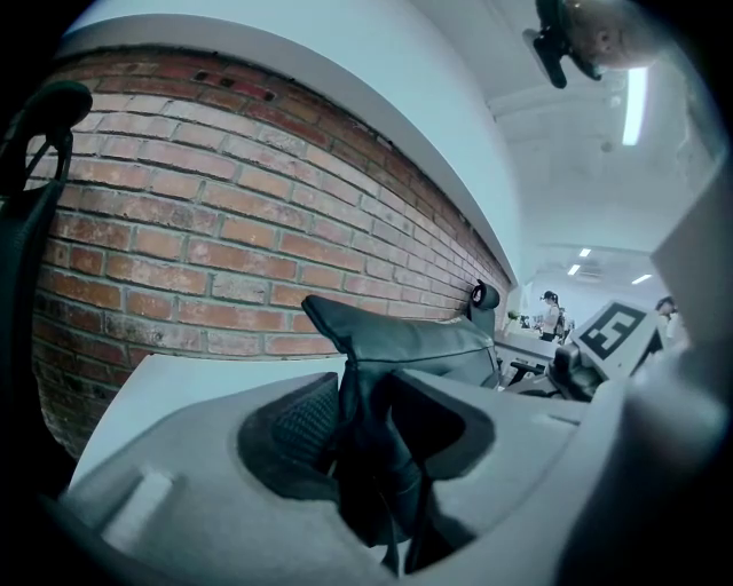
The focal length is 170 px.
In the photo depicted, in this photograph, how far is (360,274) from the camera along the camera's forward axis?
1.592 ft

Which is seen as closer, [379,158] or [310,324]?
[310,324]

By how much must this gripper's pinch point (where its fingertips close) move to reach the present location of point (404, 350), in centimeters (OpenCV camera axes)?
(1.9, -1.1, 0.8)

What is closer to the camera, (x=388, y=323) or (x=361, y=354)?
(x=361, y=354)

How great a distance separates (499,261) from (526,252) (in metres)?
0.777

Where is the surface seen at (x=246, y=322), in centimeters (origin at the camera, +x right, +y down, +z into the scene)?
(-25.3, 6.7, 32.0)

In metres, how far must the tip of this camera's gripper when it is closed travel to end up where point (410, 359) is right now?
0.025

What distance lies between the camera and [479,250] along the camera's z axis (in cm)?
107.0

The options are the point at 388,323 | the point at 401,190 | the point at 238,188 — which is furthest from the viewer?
the point at 401,190

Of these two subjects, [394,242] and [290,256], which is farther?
[394,242]

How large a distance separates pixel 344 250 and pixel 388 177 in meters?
0.298

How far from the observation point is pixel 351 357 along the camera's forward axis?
0.322ft

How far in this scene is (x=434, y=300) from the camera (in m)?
0.758

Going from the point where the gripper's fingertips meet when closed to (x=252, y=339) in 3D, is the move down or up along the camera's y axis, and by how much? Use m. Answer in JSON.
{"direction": "down", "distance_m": 0.053}

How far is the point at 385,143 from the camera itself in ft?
1.544

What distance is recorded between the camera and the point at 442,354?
137 mm

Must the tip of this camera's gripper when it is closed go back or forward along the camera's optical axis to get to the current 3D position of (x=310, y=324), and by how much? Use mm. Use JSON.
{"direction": "forward", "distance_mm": 304}

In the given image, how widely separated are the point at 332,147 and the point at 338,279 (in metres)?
0.360

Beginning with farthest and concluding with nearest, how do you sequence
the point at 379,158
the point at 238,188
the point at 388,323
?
the point at 379,158, the point at 238,188, the point at 388,323

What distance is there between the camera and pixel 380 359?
10.4 centimetres

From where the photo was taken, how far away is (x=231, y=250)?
11.29 inches

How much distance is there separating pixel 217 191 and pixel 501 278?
2280mm

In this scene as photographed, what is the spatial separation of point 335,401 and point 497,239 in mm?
1242

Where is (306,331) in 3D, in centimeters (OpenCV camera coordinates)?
(-14.9, 10.1, 40.8)

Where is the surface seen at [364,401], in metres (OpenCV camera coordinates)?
(-0.001, 0.066, 0.092)

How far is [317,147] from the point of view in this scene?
0.352 metres

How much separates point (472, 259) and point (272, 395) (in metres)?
1.210
